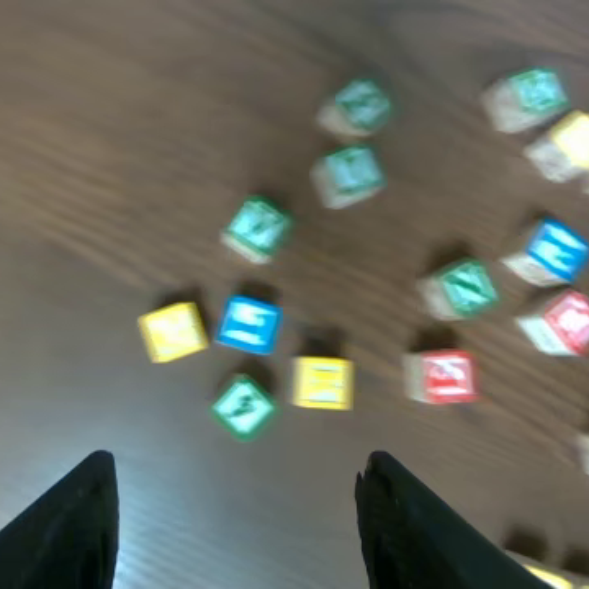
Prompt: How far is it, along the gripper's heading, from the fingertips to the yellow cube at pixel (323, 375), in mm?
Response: About 200mm along the axis.

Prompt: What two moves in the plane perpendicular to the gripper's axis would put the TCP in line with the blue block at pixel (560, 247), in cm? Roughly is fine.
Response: You'd move 21cm to the right and 5cm down.

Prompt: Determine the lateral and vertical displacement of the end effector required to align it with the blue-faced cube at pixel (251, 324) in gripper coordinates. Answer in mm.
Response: You'd move 10mm to the right and 88mm down.

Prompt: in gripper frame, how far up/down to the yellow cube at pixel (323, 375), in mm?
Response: Go 115mm down.

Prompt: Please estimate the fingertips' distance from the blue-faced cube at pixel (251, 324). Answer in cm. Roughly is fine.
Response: Close to 23cm.

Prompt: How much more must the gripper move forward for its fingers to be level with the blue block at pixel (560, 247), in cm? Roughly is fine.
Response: About 25cm along the axis.

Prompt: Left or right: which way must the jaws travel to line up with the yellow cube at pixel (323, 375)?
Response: Right.

